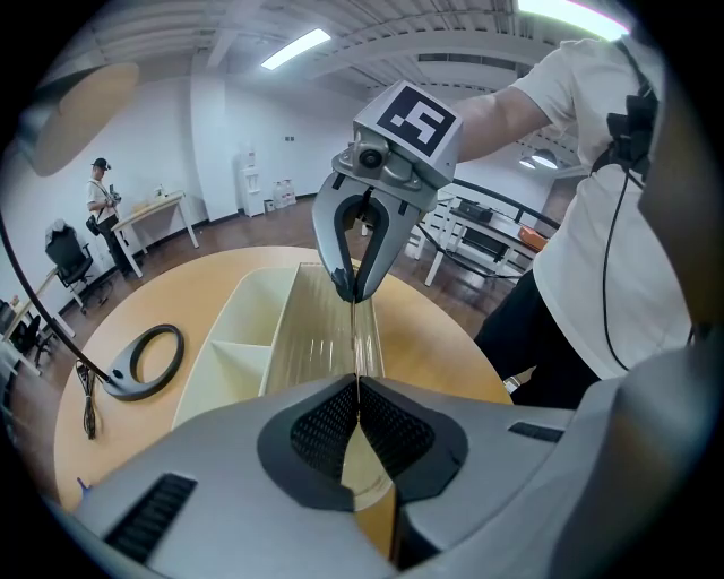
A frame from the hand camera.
**Say how much deeper pixel x=286, y=157 sits than pixel x=230, y=288.**
Approx. 2.54 m

**Depth to pixel x=479, y=188, please.**
Approx. 2.01 m

**Okay, pixel x=315, y=191 versus pixel x=298, y=219: which one's closer to the camera?**
Pixel x=298, y=219

**In terms of distance from the camera, does pixel x=502, y=285 exceed pixel x=231, y=216? Reply YES or NO.**
NO

**Q: distance between pixel x=479, y=188 and pixel x=315, y=191?**
Approx. 3.54 m

**Pixel x=230, y=288 to pixel x=298, y=219, how far?**
Approx. 2.72 m

